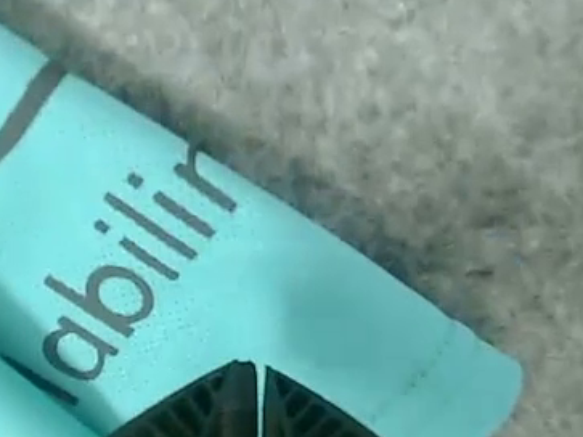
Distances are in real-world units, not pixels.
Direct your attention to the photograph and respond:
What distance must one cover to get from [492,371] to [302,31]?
7.4 cm

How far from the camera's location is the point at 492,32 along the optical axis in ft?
0.43

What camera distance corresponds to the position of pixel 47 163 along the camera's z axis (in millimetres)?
136

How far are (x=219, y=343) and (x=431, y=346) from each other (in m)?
0.04

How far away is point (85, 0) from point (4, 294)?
0.184 feet

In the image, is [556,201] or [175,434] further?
[556,201]

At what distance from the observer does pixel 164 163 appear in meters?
0.14

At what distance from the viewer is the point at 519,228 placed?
0.14 m

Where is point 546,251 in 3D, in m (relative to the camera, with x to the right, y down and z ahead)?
(0.051, 0.007, 0.143)

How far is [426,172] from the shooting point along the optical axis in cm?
13.9

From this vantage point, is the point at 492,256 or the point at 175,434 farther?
the point at 492,256

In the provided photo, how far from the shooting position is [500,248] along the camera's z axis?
0.469ft

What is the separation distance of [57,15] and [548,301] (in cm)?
10.8

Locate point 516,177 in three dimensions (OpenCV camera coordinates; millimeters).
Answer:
(43, -8, 139)

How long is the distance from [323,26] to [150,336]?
6.7cm

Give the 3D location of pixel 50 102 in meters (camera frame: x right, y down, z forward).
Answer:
(-0.043, -0.021, 0.133)

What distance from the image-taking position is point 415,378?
0.456ft

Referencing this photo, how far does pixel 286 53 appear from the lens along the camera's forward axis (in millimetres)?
133

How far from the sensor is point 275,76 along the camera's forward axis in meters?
0.13

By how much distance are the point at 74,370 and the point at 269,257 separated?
45 millimetres
